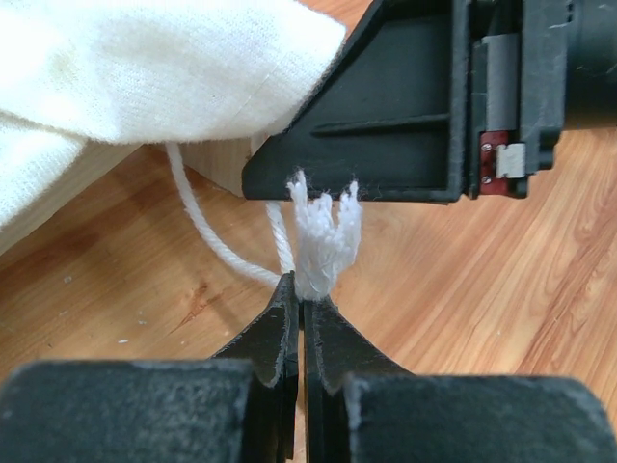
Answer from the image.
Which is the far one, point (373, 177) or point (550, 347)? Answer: point (550, 347)
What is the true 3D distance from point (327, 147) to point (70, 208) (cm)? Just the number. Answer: 14.4
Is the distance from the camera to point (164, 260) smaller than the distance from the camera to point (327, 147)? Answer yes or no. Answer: no
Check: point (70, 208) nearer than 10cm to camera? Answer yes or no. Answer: no
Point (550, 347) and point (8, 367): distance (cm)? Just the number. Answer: 25.7
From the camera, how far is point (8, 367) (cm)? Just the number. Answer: 16.5
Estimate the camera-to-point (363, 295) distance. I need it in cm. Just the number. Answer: 21.6
